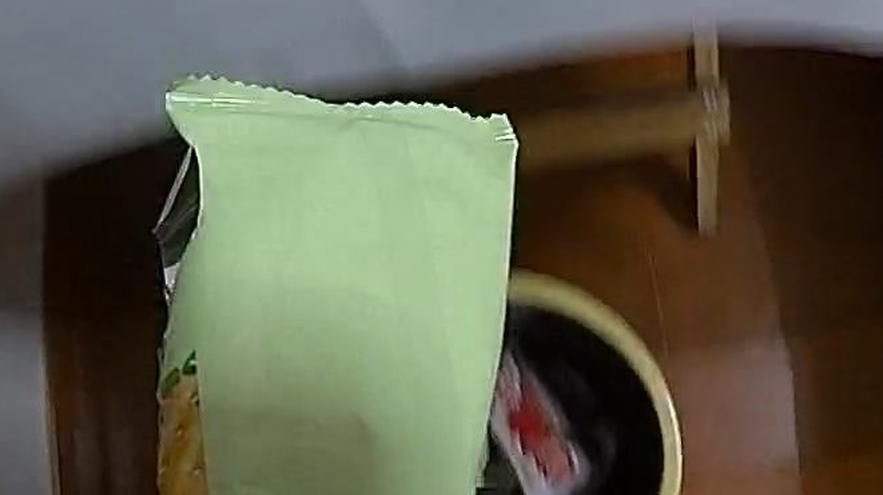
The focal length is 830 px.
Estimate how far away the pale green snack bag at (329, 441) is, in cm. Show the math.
Physical size ≈ 3.9 cm
Edge pixels: (159, 431), (487, 452)
Apparent size = √((487 - 159)² + (452 - 431)²) = 329 px
Depth = focal length × physical size / apparent size = 830 × 3.9 / 329 = 9.8 cm
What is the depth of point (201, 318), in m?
0.09
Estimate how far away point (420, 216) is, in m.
0.10
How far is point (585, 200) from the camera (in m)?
0.86
